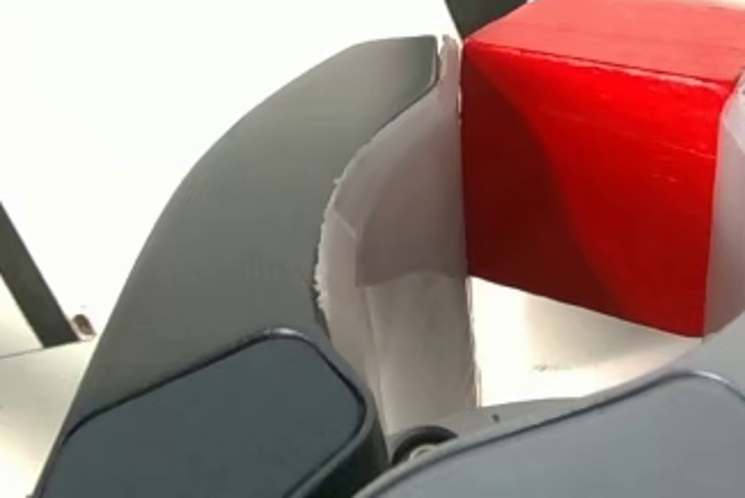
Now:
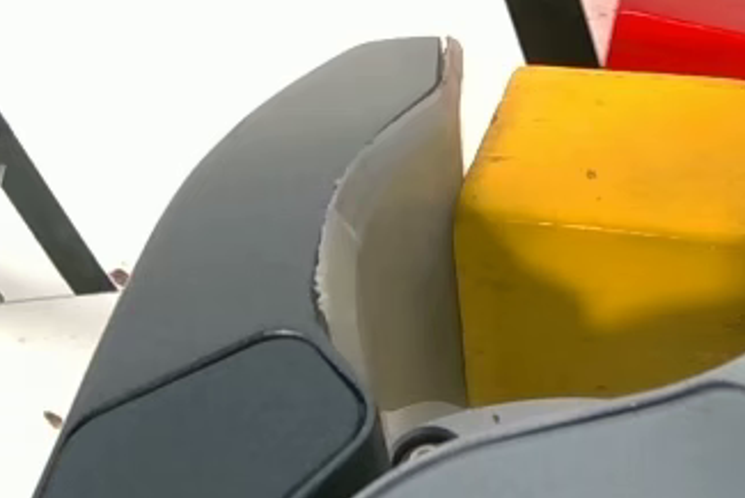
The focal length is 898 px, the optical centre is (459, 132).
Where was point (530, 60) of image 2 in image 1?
[455, 10]
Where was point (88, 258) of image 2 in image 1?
[51, 303]
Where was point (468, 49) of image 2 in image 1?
[388, 4]
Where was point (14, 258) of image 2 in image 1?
out of view
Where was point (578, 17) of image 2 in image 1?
out of view
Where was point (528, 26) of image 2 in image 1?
out of view
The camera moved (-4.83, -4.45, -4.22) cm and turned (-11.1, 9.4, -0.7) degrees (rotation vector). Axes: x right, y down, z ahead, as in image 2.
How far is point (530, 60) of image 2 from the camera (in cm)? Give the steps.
In image 1: (455, 10)
Lens distortion: small
Corrected for the turn = (455, 10) rotated by (11.1, -9.4, 0.7) degrees = (305, -179)
Parallax in y = -179 − 60 = -239 px
Pixels from centre = -179 − 132 = -311 px
Depth = (focal length × move down − pixels from centre × move ahead) ÷ parallax = (898 × (-4.45) − (-311) × (-4.22)) ÷ (-239) = (-3996.1 − 1312.42) ÷ (-239) = -5308.52 ÷ (-239) = 22.2 cm
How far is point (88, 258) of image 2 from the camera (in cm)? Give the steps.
In image 1: (51, 303)
Lens distortion: small
Corrected for the turn = (51, 303) rotated by (11.1, -9.4, 0.7) degrees = (-135, 128)
Parallax in x = -135 − 88 = -223 px
Pixels from centre = -135 − 459 = -594 px
Depth = (focal length × move right − pixels from centre × move ahead) ÷ parallax = (898 × (-4.83) − (-594) × (-4.22)) ÷ (-223) = (-4337.34 − 2506.68) ÷ (-223) = -6844.02 ÷ (-223) = 30.7 cm
